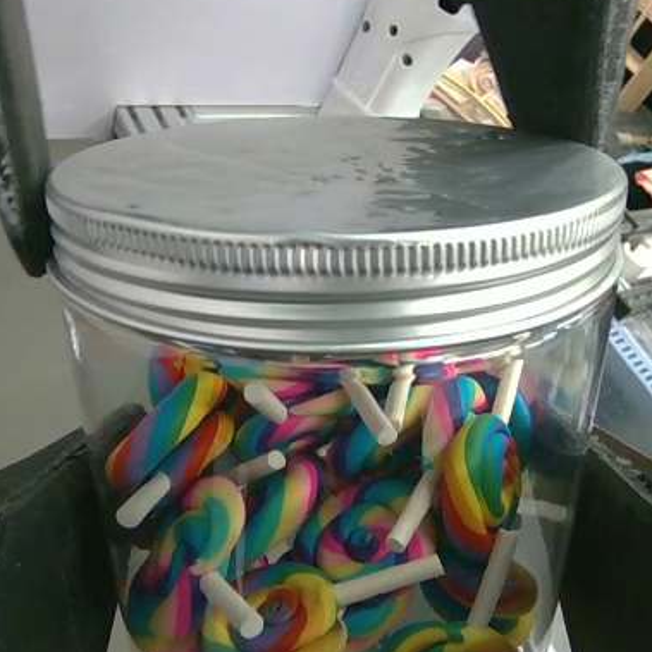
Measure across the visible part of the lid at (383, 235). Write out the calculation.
Physical size ≈ 6.8 cm
Edges: (55, 235), (616, 235)
Apparent size = 616 - 55 = 561 px
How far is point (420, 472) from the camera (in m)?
0.08
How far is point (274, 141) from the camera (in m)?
0.11
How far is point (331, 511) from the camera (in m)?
0.08
